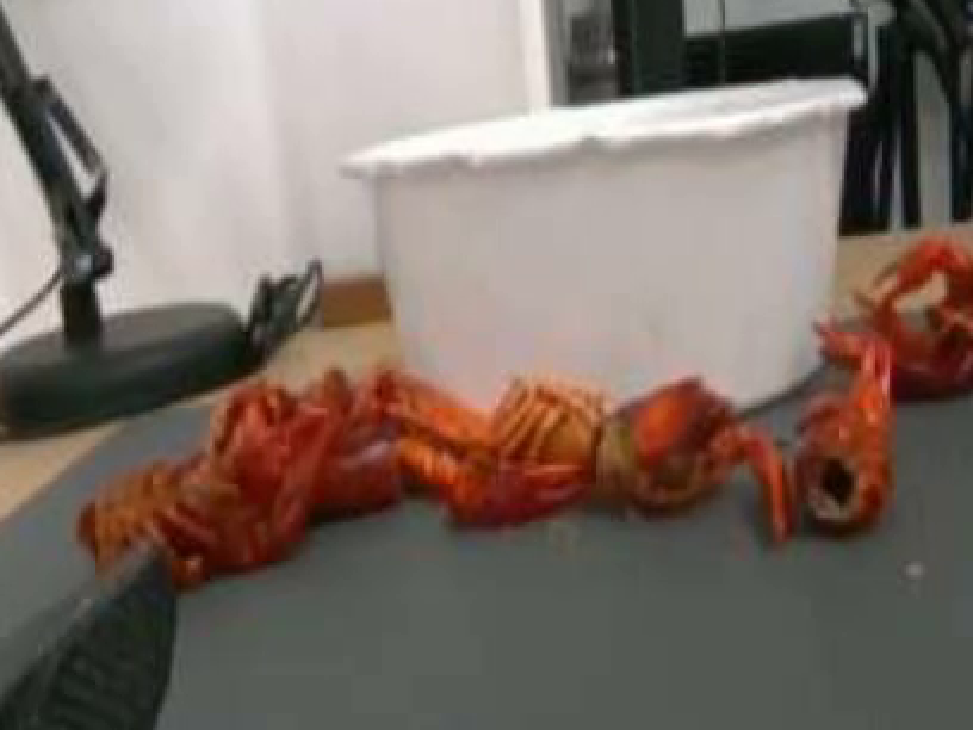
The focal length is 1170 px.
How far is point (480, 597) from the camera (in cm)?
33.8
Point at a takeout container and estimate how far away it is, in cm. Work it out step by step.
Position in the image: (628, 244)
Endpoints: (389, 288), (835, 236)
Span in the image = √((835 - 389)² + (288 - 236)²) = 449 px
Actual span ≈ 17.6 cm
Depth = focal length × actual span / span in the image = 1170 × 17.6 / 449 = 45.9 cm
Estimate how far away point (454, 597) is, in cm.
34.1
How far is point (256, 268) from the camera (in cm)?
82.0
